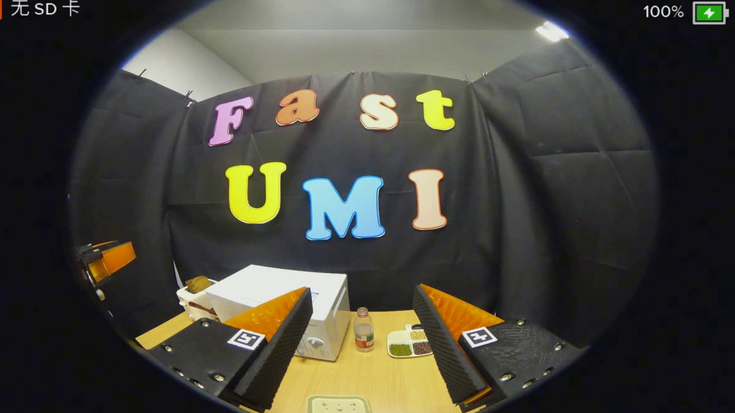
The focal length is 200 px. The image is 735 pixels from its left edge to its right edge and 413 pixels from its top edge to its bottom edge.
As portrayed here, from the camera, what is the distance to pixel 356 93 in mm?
892

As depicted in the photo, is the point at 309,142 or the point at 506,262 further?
the point at 309,142

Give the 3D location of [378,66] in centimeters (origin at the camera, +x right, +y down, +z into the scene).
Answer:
(9.1, -112.8, 108.8)

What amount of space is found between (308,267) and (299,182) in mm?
469

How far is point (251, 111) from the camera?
0.86 m

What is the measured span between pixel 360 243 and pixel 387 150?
50.3 cm

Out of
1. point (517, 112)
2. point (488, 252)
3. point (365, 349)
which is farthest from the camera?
point (488, 252)

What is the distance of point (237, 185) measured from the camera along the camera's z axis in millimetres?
856

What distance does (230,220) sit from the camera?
2.805ft

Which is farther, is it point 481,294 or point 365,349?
point 481,294

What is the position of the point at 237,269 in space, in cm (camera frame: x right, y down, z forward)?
(-68.9, 38.0, 85.3)

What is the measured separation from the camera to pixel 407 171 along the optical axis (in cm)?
90.1

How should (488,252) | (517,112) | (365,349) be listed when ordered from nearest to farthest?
(365,349)
(517,112)
(488,252)

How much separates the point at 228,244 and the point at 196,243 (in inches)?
8.77

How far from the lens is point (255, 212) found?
873 millimetres

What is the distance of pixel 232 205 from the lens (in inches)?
33.51

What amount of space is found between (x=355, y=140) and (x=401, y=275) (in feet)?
2.49

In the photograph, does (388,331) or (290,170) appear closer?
(388,331)

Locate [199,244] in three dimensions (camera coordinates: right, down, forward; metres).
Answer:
(-0.921, 0.241, 0.793)

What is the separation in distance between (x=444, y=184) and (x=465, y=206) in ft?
0.54

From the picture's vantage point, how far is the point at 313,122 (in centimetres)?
88.5

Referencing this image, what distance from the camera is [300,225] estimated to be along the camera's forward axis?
909 mm

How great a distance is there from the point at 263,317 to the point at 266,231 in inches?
36.02
